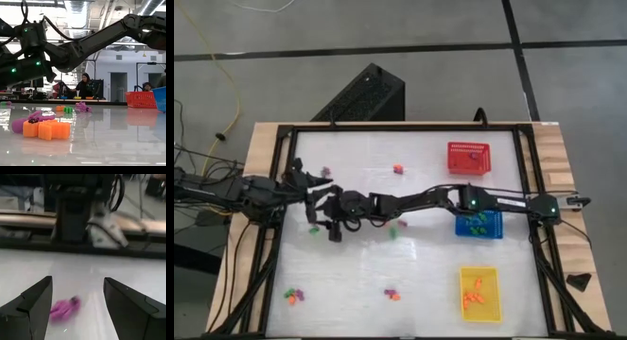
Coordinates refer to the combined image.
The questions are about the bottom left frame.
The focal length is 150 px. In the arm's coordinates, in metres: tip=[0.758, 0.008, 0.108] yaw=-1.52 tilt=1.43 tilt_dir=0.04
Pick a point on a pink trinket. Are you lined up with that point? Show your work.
Pink trinket: at (64, 308)
Going straight down, the gripper lands at: (73, 334)
Offset right in the image: about -0.010 m
Offset up in the image: about 0.026 m
Image right, in the arm's axes = (cos(yaw), sin(yaw)) = (cos(-1.52), sin(-1.52)) = (0.051, -0.999)
Image up, in the arm's axes = (-sin(yaw), cos(yaw)) = (0.999, 0.051)
Move = offset right * image right + offset up * image up = -0.010 * (0.051, -0.999) + 0.026 * (0.999, 0.051) = (0.025, 0.011) m
Target = tip + move = (0.758, 0.008) + (0.025, 0.011) = (0.783, 0.019) m
Distance to move = sqrt(0.025^2 + 0.011^2) = 0.027 m
Lined up (within 0.02 m)? 0.027 >= 0.02, so no
